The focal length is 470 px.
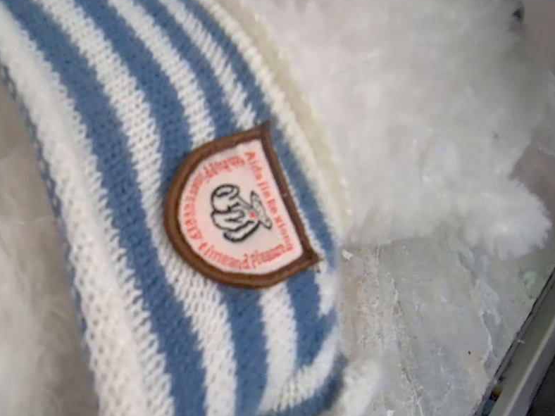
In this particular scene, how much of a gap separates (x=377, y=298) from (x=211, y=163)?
20.0 cm

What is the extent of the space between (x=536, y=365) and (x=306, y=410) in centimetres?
26.3

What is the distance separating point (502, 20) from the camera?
0.193 metres

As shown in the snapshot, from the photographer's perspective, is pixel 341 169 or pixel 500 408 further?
pixel 500 408

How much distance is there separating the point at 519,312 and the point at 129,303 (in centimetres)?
33.2

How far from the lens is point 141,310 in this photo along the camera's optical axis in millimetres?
84

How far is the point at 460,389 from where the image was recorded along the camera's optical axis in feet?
0.964

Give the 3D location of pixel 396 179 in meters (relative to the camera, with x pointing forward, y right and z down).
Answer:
(0.173, 0.034, -0.006)

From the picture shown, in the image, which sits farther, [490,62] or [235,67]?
[490,62]

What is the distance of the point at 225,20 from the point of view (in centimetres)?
14.1

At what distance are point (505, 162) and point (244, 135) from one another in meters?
0.113

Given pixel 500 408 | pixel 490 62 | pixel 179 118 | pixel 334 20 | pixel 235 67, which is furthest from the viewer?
pixel 500 408

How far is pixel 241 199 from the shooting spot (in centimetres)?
11.3

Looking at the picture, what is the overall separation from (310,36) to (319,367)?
93 millimetres

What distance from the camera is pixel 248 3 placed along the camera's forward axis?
149 mm

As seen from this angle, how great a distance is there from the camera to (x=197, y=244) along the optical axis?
3.92 inches

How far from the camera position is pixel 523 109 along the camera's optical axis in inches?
8.12

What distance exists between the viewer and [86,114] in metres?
0.099

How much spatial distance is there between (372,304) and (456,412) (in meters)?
0.068

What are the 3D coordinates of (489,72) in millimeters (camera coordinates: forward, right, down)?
(194, 63, -39)

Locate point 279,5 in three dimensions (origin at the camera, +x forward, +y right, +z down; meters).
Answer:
(0.161, -0.002, -0.055)

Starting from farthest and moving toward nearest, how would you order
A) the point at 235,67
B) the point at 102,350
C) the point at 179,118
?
the point at 235,67 → the point at 179,118 → the point at 102,350

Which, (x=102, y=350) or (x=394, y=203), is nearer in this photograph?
(x=102, y=350)
